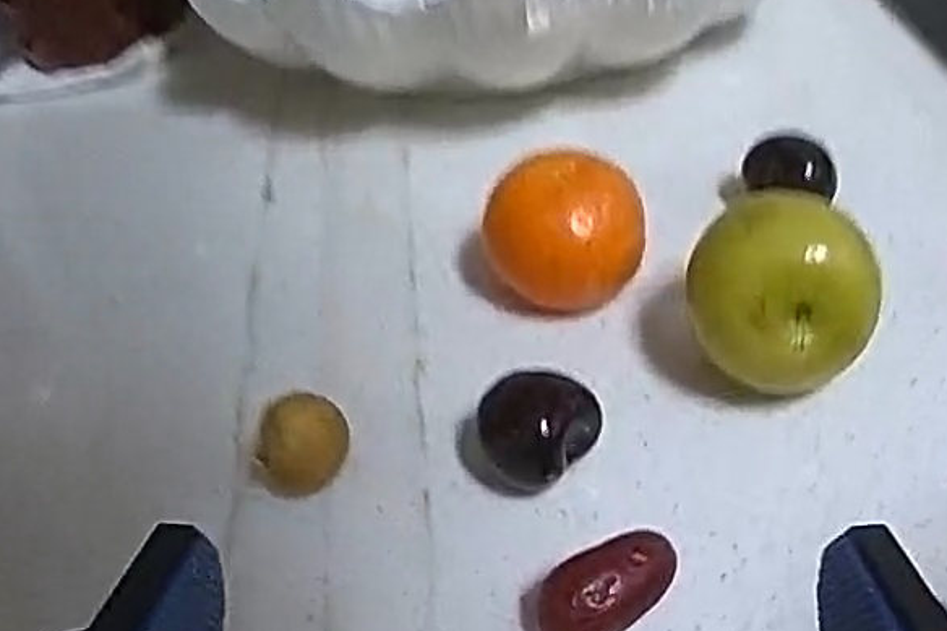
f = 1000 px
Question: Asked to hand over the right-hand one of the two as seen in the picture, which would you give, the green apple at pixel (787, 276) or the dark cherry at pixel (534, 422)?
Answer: the green apple

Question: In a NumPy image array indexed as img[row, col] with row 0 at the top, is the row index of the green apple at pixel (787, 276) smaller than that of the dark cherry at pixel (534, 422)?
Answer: yes

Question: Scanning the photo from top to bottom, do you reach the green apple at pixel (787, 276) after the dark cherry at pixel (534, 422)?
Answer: no

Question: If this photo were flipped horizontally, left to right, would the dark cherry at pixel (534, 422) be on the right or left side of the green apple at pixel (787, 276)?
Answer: right

